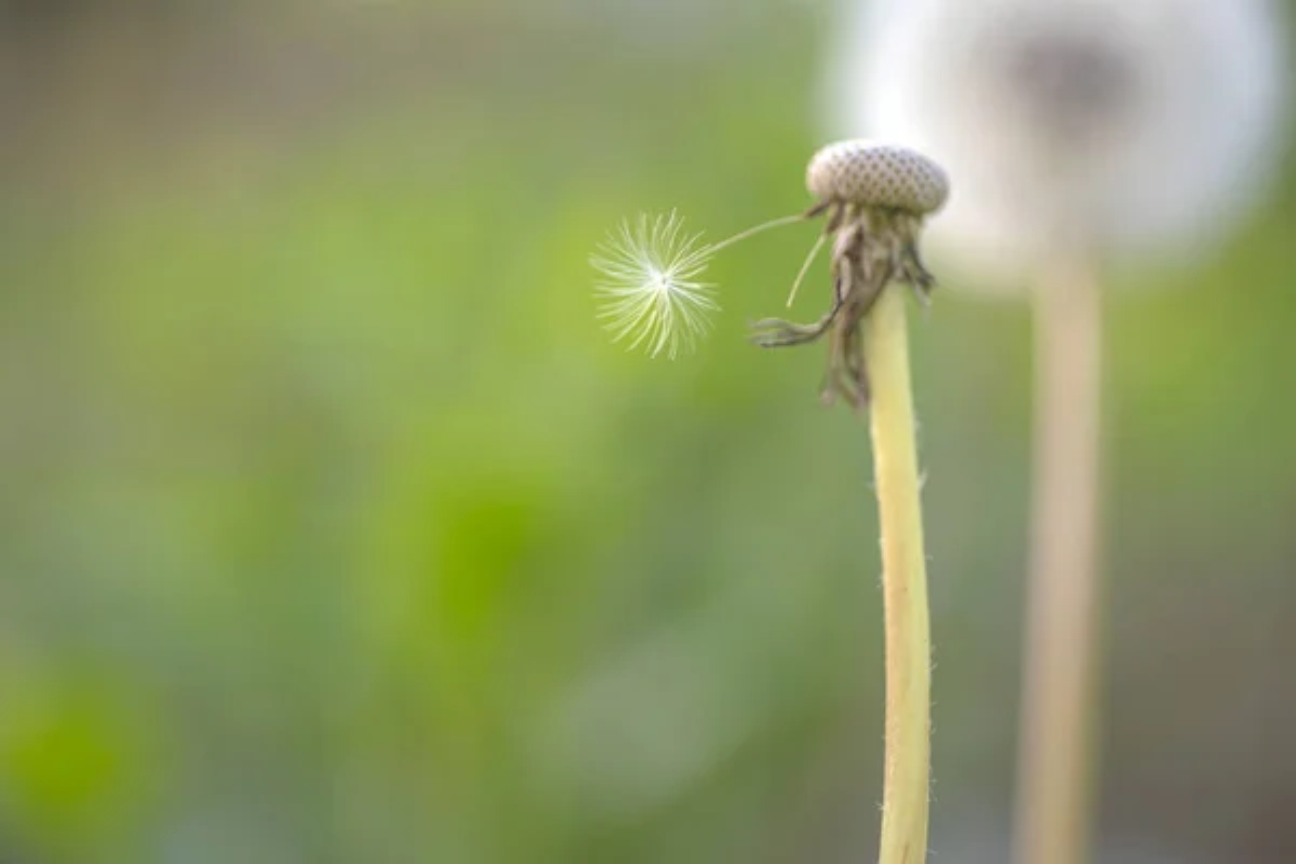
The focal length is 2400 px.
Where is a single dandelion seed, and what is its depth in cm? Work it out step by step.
Location: (659, 281)
Edge pixels: (610, 331), (800, 214)
Apparent span = √((800 - 610)² + (331 - 214)²) = 223 px
Actual span ≈ 1.5 cm
Depth = focal length × actual span / apparent span = 2400 × 1.5 / 223 = 16.1 cm
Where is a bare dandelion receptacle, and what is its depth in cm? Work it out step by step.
Location: (862, 249)
Edge pixels: (824, 398), (893, 145)
Apparent span = √((893 - 824)² + (398 - 145)²) = 262 px
Actual span ≈ 1.6 cm
Depth = focal length × actual span / apparent span = 2400 × 1.6 / 262 = 14.7 cm
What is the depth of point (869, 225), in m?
0.147
